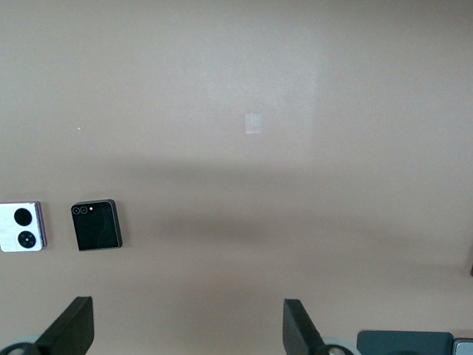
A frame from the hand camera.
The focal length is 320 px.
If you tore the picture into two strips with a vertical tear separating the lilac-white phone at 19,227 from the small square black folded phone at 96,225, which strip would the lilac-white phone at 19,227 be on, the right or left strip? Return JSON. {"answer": "left"}
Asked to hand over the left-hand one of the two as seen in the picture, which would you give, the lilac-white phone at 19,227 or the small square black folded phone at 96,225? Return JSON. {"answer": "the lilac-white phone"}
